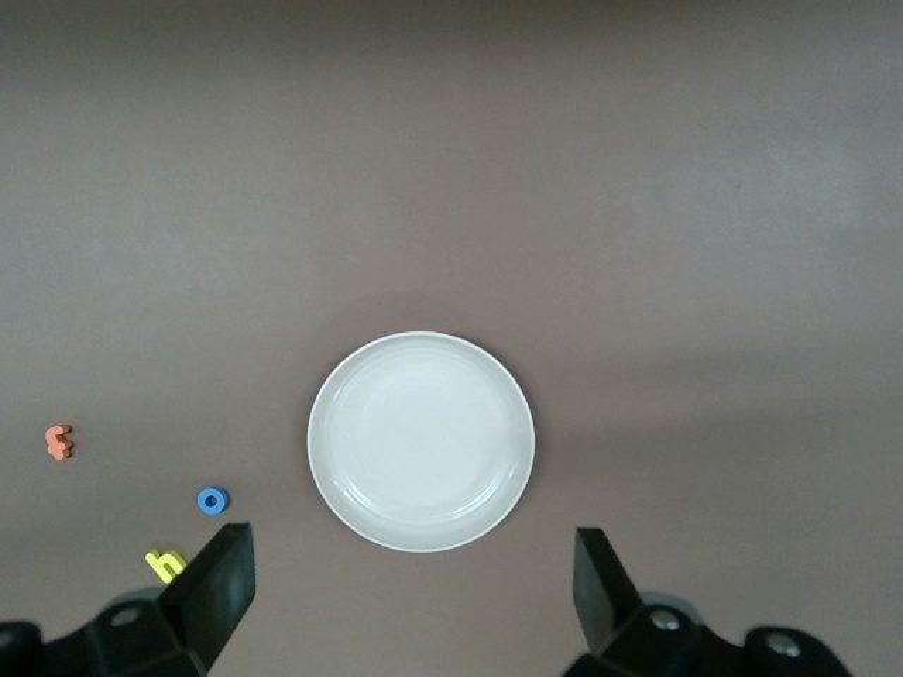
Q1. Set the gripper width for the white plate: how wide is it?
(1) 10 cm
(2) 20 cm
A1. (2) 20 cm

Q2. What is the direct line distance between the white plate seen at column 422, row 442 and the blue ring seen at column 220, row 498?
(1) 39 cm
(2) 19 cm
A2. (2) 19 cm

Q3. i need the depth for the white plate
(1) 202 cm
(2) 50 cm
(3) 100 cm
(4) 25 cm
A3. (2) 50 cm

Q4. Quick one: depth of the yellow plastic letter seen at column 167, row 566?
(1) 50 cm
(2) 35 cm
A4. (1) 50 cm

